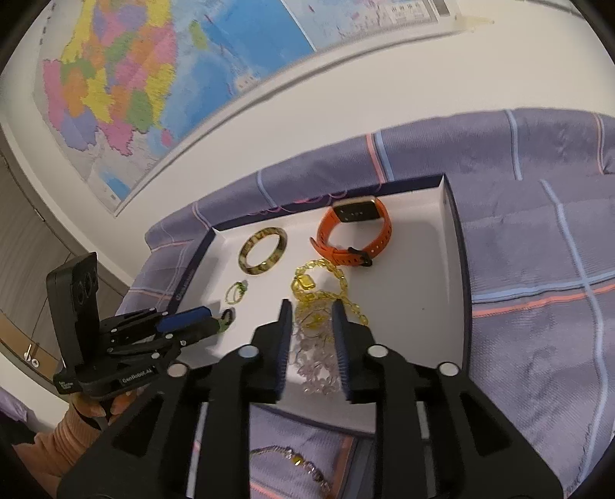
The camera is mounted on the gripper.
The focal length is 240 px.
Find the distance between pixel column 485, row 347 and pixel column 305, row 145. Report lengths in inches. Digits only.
11.3

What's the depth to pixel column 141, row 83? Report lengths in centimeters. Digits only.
22.6

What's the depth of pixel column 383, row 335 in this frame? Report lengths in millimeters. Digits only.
143

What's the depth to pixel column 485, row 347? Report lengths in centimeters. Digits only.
10.3

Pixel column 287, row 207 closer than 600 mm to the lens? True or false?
True

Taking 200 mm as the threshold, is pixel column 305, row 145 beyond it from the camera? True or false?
True

